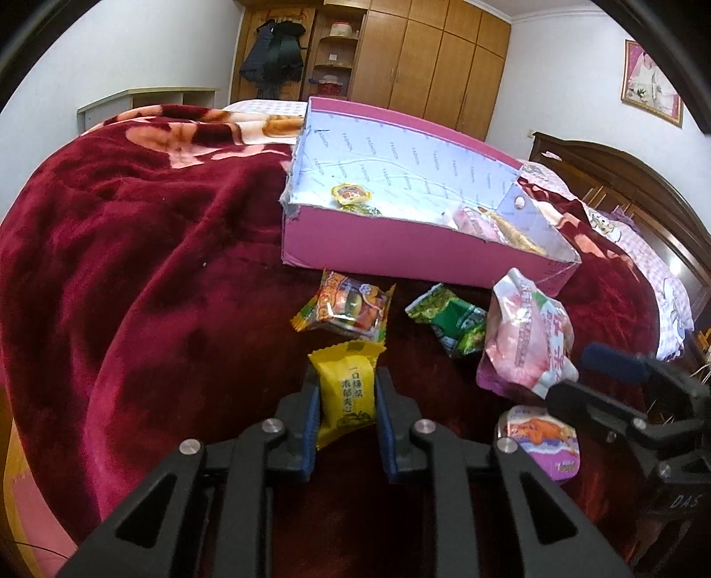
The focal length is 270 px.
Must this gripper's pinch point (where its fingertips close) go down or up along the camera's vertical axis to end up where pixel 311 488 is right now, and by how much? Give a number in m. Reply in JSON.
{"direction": "down", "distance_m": 0.040}

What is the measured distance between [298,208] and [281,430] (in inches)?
4.46

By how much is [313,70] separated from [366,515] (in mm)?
3533

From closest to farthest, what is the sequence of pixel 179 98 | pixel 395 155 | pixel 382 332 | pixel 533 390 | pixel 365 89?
pixel 533 390 → pixel 382 332 → pixel 395 155 → pixel 179 98 → pixel 365 89

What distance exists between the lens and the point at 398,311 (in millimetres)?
178

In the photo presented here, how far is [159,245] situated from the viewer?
152mm

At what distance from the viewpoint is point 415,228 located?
154 mm

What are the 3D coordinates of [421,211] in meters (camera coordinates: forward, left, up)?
(0.265, -0.081, 0.096)

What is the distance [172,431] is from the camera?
91 millimetres

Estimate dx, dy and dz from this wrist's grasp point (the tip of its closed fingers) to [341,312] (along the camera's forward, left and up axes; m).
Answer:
(0.021, 0.001, 0.030)

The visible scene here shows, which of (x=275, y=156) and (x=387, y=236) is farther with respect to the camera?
(x=275, y=156)

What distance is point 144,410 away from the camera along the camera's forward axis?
0.092 meters

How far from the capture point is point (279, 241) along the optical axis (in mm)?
194

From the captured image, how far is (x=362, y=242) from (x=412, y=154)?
18.3 centimetres

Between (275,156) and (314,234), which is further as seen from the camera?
(275,156)

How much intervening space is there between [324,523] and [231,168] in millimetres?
290

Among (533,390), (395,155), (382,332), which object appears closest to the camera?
(533,390)

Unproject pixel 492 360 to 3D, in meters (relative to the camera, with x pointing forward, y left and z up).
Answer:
(0.116, -0.072, -0.028)

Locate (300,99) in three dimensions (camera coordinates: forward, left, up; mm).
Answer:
(2534, 507, 2412)

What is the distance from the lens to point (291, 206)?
143mm

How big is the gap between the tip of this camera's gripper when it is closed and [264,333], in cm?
4.7

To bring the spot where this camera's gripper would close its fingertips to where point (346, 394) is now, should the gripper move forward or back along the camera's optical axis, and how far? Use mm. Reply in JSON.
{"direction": "back", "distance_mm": 30}

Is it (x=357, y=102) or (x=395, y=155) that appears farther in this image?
(x=357, y=102)

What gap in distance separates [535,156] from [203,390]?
2622 millimetres

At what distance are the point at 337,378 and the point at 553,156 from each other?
2.386 meters

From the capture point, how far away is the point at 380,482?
0.097 m

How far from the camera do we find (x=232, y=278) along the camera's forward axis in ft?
0.537
